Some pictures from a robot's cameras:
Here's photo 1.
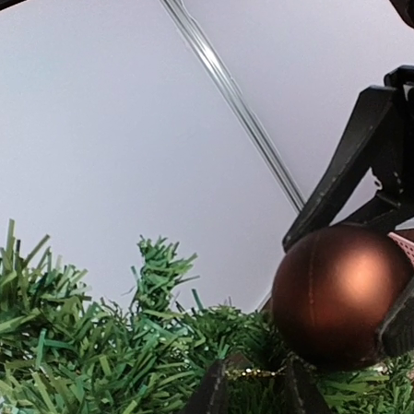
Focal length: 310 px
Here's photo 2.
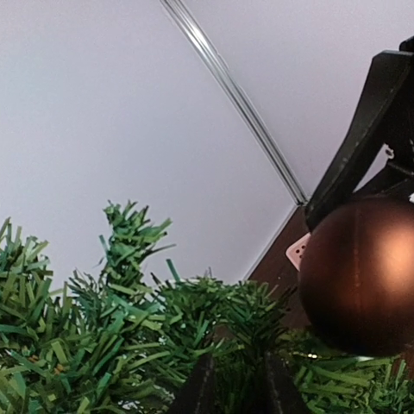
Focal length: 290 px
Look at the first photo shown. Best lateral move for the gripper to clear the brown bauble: left.
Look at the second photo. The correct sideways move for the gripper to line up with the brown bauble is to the right.
